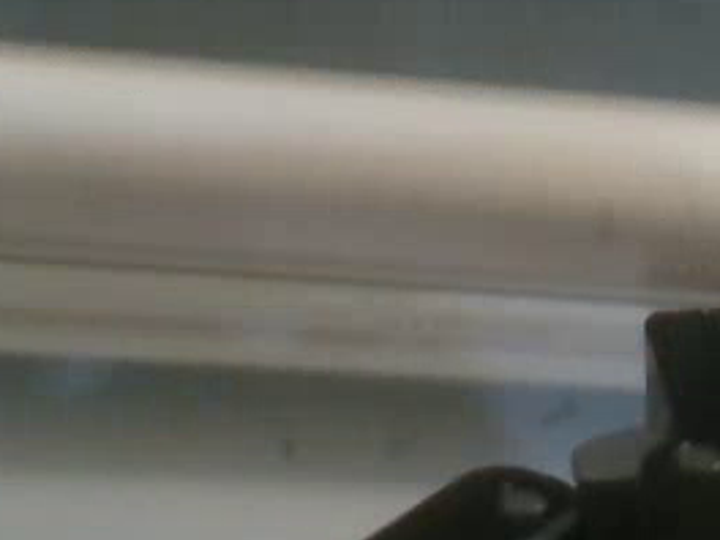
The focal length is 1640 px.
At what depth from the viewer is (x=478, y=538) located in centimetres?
12.9

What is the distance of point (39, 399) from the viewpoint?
0.436 metres

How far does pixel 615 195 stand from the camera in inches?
7.74

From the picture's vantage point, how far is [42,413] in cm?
43.3

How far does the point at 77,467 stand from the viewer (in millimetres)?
425

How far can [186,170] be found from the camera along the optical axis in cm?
19.7
